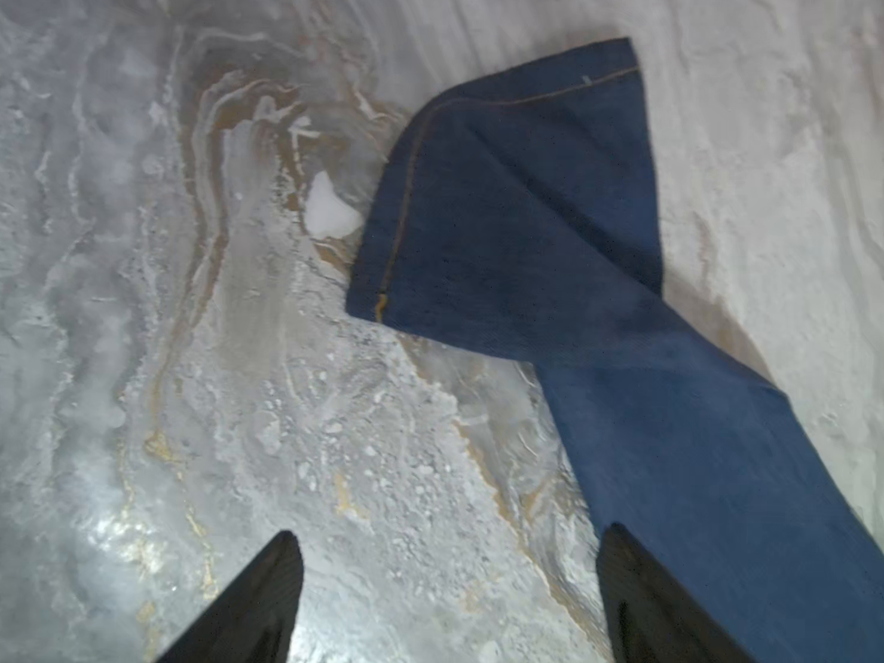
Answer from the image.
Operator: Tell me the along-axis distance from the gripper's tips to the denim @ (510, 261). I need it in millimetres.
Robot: 86
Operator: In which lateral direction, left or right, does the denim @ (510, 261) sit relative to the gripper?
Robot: right
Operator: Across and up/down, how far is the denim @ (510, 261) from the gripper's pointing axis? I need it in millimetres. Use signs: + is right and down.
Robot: [26, -37]
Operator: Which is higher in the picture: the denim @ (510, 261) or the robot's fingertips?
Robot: the denim @ (510, 261)
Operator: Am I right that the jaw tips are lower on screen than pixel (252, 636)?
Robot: no
